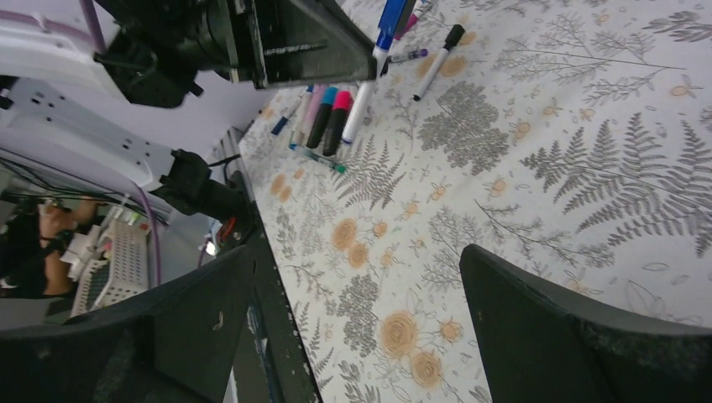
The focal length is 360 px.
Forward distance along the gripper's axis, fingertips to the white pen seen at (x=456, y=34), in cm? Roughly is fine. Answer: Looks like 36 centimeters.
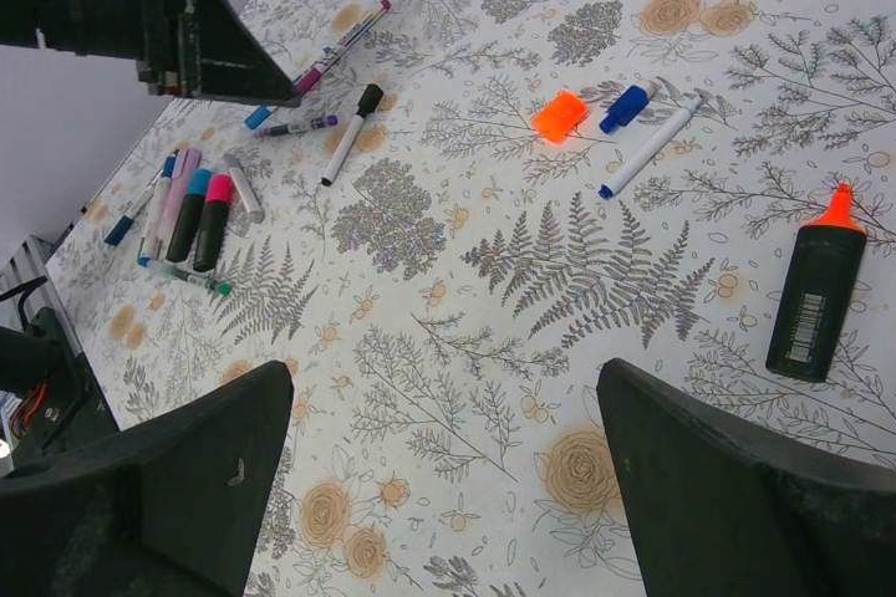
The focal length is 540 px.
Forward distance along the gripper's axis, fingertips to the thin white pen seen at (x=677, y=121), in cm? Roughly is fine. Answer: Looks like 21 centimeters.
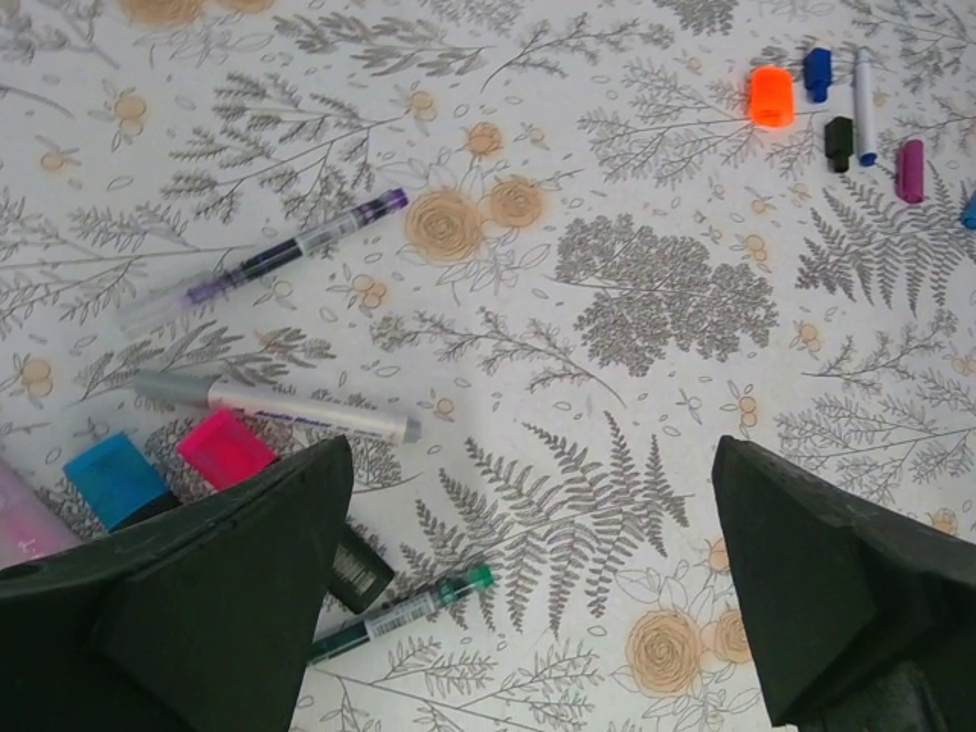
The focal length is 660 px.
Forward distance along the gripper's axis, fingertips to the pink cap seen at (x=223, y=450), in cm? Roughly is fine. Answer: Looks like 7 centimeters.
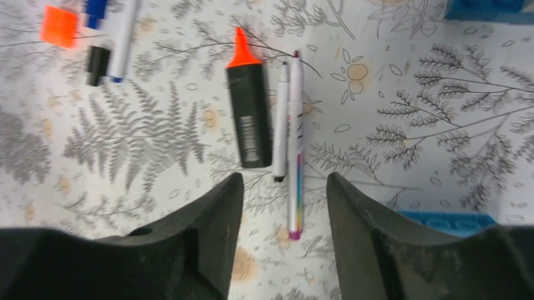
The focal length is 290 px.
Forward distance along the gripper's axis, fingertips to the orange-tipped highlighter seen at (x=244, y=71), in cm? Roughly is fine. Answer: Looks like 8 centimeters.
